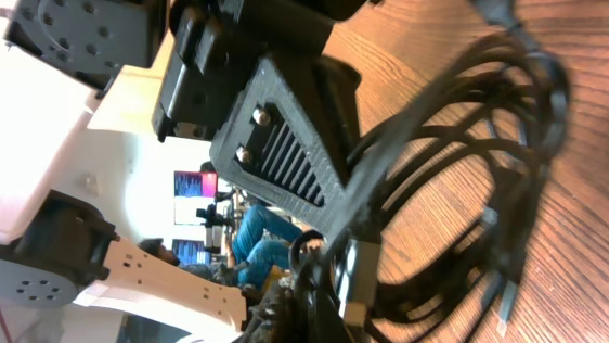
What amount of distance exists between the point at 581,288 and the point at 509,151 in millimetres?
116

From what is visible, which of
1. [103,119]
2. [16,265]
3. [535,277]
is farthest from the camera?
[103,119]

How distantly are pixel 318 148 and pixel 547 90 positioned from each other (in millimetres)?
97

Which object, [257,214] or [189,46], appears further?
[257,214]

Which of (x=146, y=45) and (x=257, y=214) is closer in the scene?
(x=146, y=45)

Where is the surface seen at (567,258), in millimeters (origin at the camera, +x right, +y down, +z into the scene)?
(150, 50, 196)

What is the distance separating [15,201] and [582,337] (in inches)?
15.78

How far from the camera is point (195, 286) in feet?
1.428

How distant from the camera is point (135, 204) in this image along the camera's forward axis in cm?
396.3

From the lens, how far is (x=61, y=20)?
19.1 centimetres

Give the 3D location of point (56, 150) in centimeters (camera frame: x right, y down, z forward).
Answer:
(-18.3, -1.6, 25.9)

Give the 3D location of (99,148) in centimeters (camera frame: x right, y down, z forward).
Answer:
(-237.9, -27.0, 407.0)

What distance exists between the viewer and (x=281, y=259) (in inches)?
80.79

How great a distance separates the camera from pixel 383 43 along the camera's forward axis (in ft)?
1.509

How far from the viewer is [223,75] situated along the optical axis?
0.504 ft

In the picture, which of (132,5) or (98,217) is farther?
(98,217)

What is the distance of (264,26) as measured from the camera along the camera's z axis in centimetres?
14.9

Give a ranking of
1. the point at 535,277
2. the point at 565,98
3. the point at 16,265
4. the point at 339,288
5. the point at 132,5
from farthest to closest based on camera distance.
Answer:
the point at 16,265, the point at 535,277, the point at 132,5, the point at 565,98, the point at 339,288

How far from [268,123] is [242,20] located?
43mm

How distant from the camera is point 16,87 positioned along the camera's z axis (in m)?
0.223

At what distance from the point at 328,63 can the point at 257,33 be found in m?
0.039

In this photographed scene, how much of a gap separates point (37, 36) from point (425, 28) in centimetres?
33.0

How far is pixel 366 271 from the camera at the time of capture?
0.388 ft
